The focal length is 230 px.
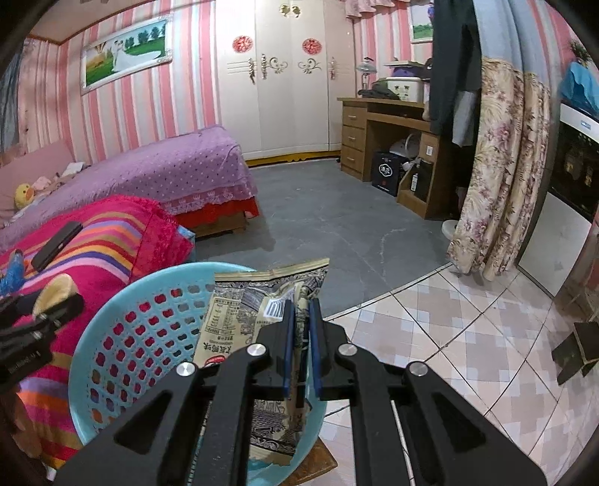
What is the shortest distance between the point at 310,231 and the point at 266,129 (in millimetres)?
1544

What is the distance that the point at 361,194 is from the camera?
5.536ft

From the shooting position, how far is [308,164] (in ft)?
7.92

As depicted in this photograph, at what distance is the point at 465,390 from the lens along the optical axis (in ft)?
1.55

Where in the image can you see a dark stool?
(576, 351)

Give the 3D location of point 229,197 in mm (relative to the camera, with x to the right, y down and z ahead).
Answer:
(-334, -226, 1038)

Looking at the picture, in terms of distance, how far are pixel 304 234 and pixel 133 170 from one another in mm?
970

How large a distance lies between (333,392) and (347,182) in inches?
78.28

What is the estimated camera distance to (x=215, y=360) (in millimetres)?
123

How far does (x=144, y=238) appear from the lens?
393 millimetres

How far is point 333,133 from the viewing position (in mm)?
2478

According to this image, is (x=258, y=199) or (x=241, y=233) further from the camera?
(x=258, y=199)

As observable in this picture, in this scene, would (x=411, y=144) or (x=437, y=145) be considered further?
(x=411, y=144)

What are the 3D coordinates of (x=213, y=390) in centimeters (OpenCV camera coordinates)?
(-2.9, 4.8, 6.1)

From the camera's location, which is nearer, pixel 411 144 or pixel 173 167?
pixel 173 167

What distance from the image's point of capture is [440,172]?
1.18 metres

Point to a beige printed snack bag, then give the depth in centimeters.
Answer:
(254, 303), 14.6 centimeters

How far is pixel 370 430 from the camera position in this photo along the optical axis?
4.0 cm

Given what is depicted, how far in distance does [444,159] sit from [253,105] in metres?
1.86
